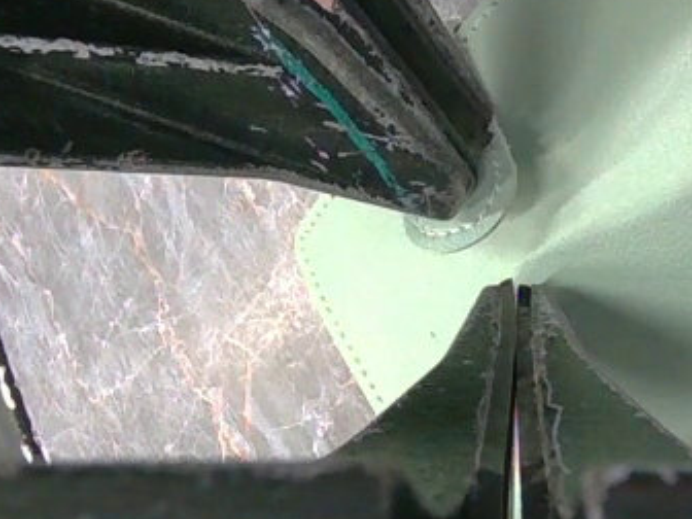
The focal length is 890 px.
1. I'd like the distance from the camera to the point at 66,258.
Approximately 0.286 m.
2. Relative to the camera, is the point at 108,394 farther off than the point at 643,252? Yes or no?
Yes.
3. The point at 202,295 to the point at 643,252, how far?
Looks like 0.137 m.
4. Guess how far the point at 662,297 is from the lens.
Somewhere near 0.130 m.
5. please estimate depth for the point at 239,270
0.228 m.
